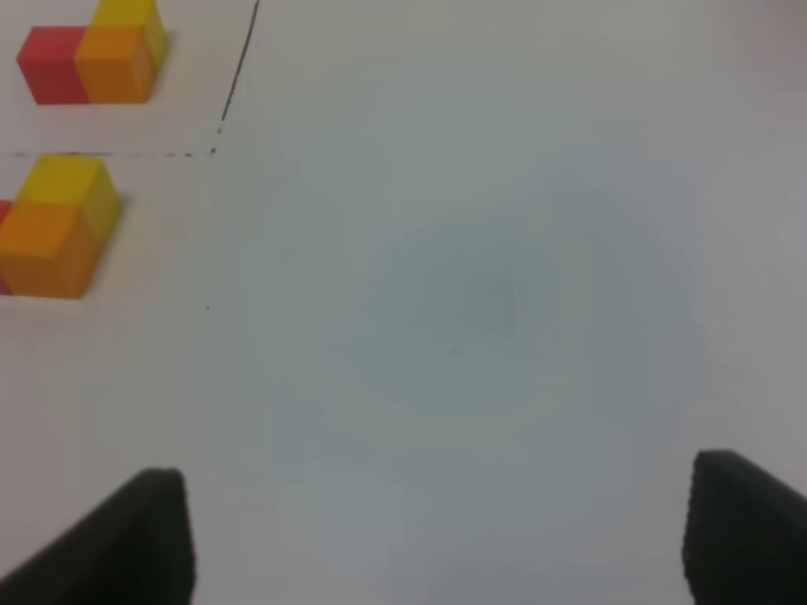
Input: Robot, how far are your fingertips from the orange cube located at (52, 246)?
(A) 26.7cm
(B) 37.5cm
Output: (B)
